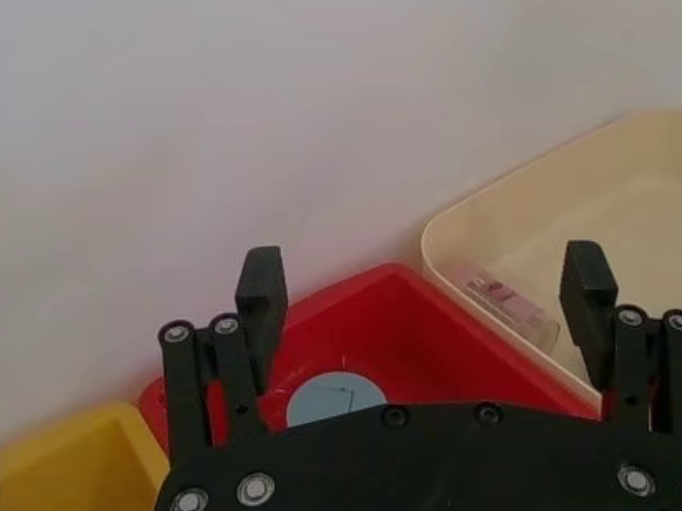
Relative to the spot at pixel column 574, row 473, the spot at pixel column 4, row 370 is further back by 22.6 centimetres.
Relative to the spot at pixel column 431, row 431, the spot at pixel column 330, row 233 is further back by 30.7 centimetres.
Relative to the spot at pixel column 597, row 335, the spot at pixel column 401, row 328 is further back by 29.4 centimetres.
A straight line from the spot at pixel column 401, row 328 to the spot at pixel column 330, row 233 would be 8.0 centimetres long.
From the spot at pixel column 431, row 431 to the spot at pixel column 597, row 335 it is 5.5 centimetres.
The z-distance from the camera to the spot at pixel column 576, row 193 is 56.2 centimetres.
